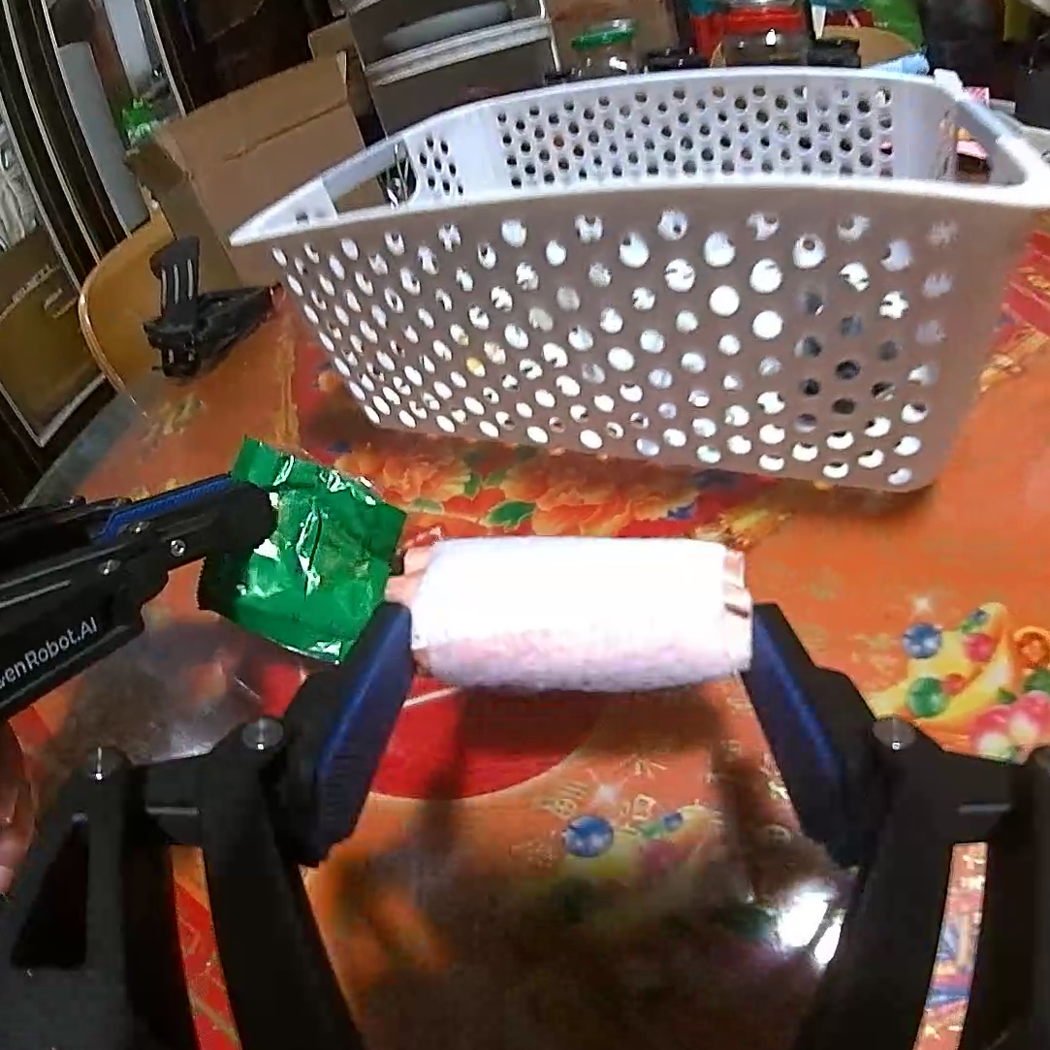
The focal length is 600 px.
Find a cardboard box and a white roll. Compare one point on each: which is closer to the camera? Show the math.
Cardboard box: at (219, 164), depth ≈ 43.1 cm
White roll: at (531, 615), depth ≈ 10.9 cm
Compare the depths: 10.9 < 43.1
Answer: white roll
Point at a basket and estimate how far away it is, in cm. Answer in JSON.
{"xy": [757, 270], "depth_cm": 14.5}
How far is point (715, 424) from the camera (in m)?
0.197
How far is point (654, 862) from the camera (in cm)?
13.5
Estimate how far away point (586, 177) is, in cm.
34.8
